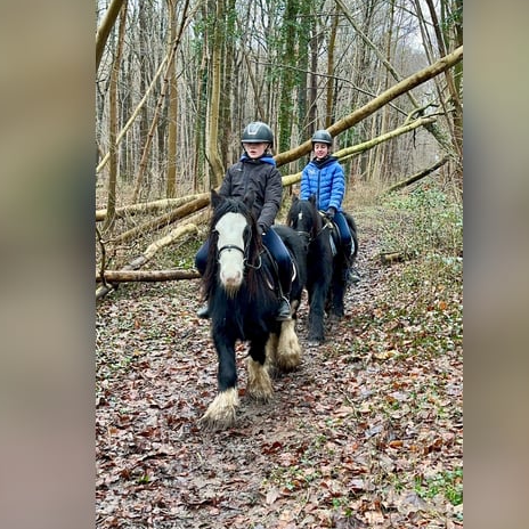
Camera-to-black and white horse near (x=247, y=306) range?
Answer:
443 cm
need width of the black and white horse near (x=247, y=306)
Answer:
55 cm
